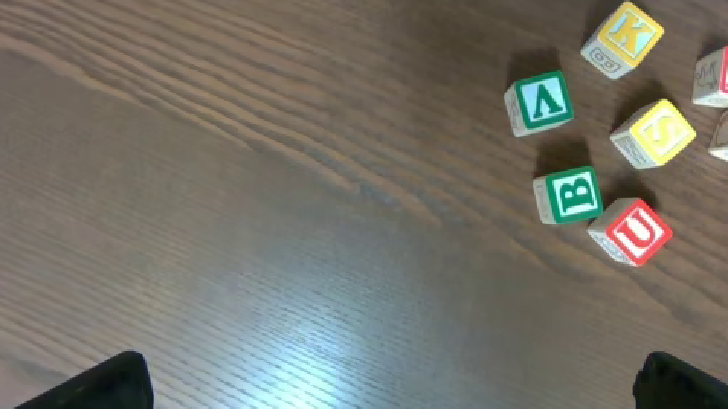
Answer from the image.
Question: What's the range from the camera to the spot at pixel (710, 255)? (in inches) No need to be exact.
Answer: It's roughly 12 inches from the lens.

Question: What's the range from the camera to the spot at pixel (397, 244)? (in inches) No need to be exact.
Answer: About 13 inches.

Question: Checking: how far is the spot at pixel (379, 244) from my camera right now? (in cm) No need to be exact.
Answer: 33 centimeters from the camera.

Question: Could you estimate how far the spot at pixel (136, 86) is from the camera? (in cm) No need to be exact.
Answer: 34 centimeters or so.

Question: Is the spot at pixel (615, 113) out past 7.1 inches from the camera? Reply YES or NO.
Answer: YES

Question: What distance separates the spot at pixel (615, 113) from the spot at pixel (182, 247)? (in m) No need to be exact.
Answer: Looks like 0.30 meters.

